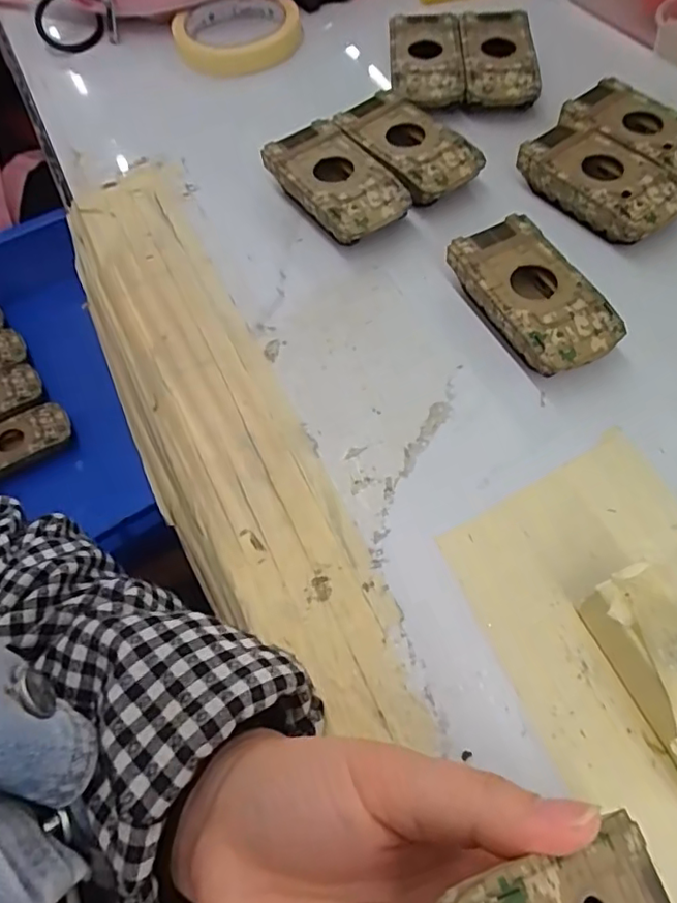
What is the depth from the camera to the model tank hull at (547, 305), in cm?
31.3
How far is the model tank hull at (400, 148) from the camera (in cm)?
37.6
